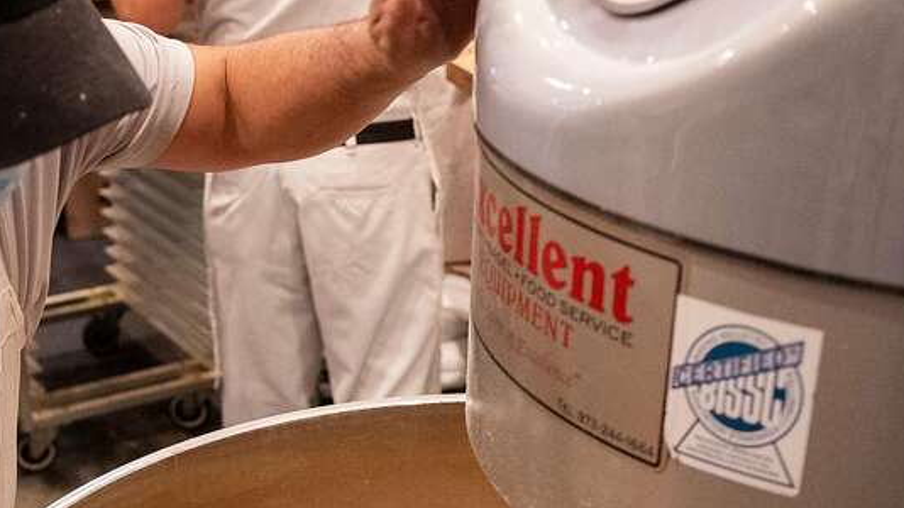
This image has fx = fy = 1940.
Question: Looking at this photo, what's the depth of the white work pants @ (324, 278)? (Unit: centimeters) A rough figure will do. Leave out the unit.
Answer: 275

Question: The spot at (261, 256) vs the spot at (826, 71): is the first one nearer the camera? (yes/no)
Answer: No.

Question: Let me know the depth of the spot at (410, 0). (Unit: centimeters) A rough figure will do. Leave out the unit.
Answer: 135

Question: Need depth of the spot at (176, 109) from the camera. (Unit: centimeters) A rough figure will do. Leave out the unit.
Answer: 150

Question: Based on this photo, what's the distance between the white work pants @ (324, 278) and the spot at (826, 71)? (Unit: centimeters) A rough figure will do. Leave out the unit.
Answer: 191

